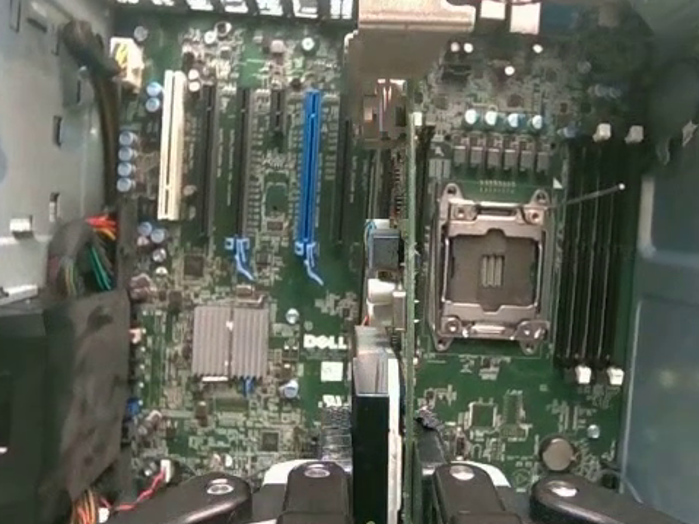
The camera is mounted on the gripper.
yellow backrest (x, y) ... No yellow backrest visible.
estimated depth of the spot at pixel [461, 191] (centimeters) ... 35.2
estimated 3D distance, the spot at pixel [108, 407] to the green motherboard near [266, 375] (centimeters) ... 9.2
